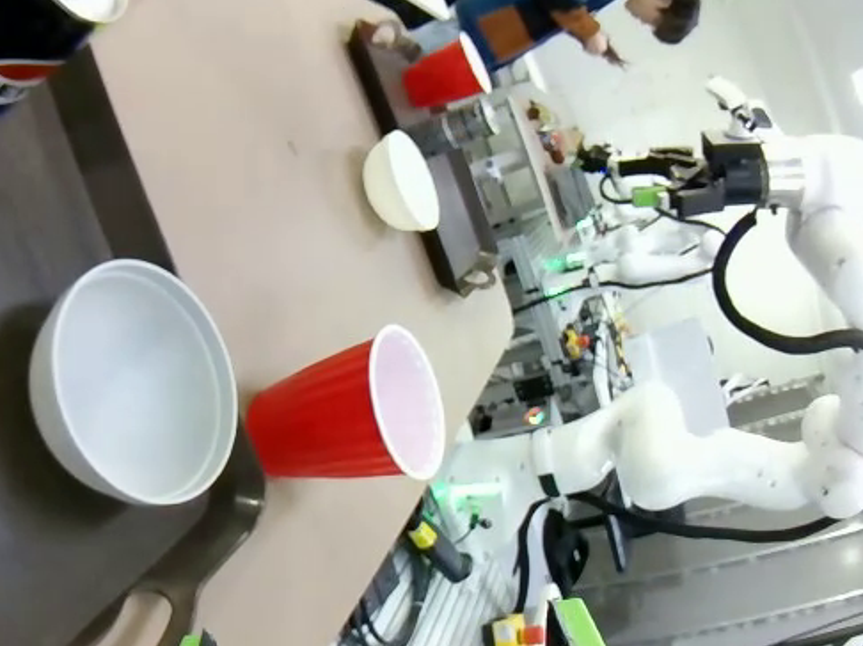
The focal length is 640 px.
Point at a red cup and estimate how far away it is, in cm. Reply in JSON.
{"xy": [361, 412], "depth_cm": 35.7}
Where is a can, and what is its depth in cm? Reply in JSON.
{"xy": [41, 4], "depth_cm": 17.7}
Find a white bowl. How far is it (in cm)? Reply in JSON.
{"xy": [132, 368], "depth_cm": 30.8}
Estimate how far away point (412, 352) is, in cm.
42.1
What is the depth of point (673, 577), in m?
3.23
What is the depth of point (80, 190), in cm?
32.0
